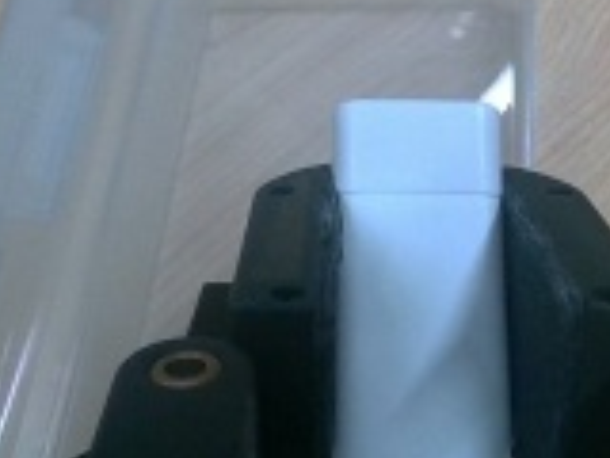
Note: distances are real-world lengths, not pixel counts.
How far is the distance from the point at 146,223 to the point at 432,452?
0.314 ft

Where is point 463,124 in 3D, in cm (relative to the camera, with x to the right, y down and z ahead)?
(1.6, -1.1, 8.4)

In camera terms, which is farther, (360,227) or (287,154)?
(287,154)

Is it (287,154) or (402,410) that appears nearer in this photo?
(402,410)

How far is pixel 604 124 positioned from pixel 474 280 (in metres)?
0.09

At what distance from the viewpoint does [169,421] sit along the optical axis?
0.06m

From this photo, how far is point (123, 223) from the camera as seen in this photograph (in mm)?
159

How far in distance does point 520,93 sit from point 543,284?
9.5 cm

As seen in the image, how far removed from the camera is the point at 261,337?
72 millimetres

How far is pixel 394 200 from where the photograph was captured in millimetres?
82

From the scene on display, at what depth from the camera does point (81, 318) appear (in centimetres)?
15.3

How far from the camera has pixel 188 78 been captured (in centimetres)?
17.5

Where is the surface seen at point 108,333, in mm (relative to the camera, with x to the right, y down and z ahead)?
(-36, 19, 153)

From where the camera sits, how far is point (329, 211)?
0.276ft

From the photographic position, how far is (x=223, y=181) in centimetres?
16.5

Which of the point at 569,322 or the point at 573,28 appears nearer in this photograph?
the point at 569,322

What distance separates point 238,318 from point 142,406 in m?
0.01

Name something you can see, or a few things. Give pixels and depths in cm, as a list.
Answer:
- white rectangular block (425,330): 7.9 cm
